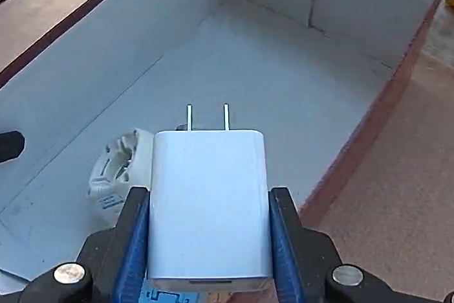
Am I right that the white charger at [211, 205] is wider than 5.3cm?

nope

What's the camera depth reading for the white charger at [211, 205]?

10.7cm

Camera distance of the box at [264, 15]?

36.3cm

